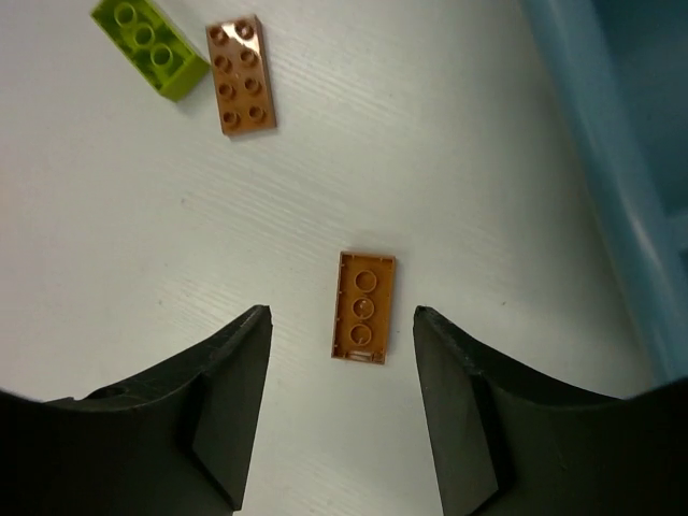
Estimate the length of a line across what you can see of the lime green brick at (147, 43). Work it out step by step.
Real span ≈ 3.2 cm
Edges: (129, 60), (170, 24)
Span in the image = √((170 - 129)² + (60 - 24)²) = 55 px
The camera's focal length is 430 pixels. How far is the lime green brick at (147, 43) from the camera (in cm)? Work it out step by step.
Distance from the camera = focal length × real span / span in the image = 430 × 3.2 / 55 = 25.0 cm
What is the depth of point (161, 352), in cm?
28.0
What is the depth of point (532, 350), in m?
0.243
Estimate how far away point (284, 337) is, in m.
0.266
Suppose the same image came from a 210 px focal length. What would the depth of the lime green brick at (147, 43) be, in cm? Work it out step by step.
Distance from the camera = focal length × real span / span in the image = 210 × 3.2 / 55 = 12.2 cm
